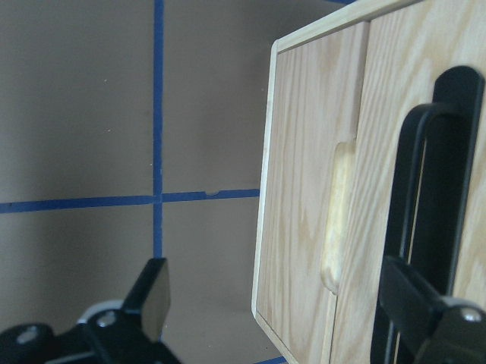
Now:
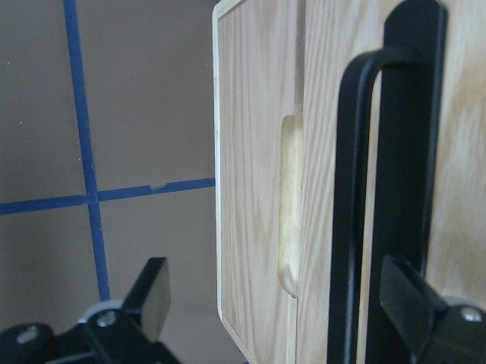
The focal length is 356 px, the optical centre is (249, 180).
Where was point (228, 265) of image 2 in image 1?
[268, 266]
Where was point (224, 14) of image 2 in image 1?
[284, 49]
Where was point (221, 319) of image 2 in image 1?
[254, 316]
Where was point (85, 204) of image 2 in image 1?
[151, 203]
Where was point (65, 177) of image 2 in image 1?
[138, 179]
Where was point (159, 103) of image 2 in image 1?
[220, 121]
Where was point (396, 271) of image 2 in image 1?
on the gripper
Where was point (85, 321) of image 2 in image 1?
on the gripper
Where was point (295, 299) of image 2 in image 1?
[335, 296]
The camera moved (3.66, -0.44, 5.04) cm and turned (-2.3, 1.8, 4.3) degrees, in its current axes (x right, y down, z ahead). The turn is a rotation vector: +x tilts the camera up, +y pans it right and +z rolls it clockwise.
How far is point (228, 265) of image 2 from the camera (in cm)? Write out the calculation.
Same point in image 1: (268, 266)
Lens distortion: small
Corrected for the turn = (268, 266) rotated by (2.3, -1.8, -4.3) degrees = (262, 250)
Parallax in x = 262 - 228 = 34 px
Pixels from centre = 262 - 249 = 13 px
Depth = (focal length · move right - pixels from centre · move ahead) / parallax = (356 · 3.66 - 13 · 5.04) / 34 = (1302.96 - 65.52) / 34 = 1237.44 / 34 = 36.4 cm
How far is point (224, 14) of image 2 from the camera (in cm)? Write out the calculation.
Same point in image 1: (284, 49)
Lens distortion: small
Corrected for the turn = (284, 49) rotated by (2.3, -1.8, -4.3) degrees = (263, 31)
Parallax in x = 263 - 224 = 39 px
Pixels from centre = 263 - 249 = 14 px
Depth = (focal length · move right - pixels from centre · move ahead) / parallax = (356 · 3.66 - 14 · 5.04) / 39 = (1302.96 - 70.56) / 39 = 1232.4 / 39 = 31.6 cm
